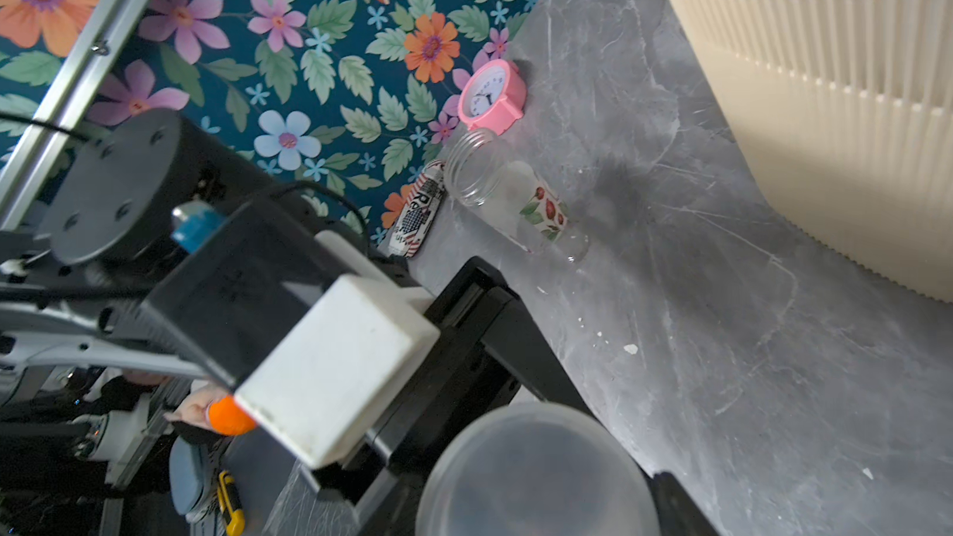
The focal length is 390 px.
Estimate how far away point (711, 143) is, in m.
0.396
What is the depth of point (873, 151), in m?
0.169
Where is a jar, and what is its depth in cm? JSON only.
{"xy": [492, 182], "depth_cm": 33.2}
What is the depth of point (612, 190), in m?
0.446
